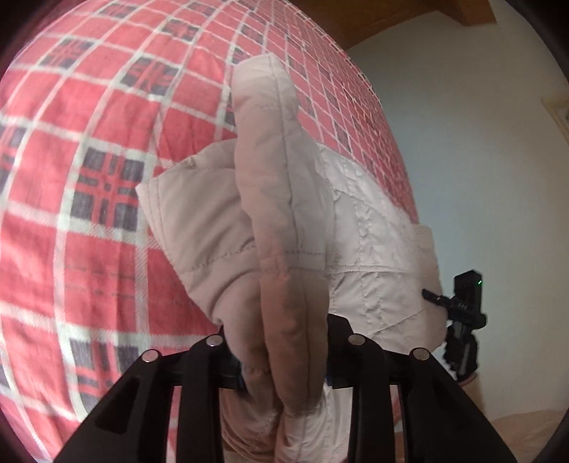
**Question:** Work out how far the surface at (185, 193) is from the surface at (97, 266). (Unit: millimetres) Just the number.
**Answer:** 58

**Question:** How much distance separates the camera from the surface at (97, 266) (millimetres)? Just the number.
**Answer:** 75

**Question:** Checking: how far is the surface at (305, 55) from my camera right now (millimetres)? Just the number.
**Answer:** 321

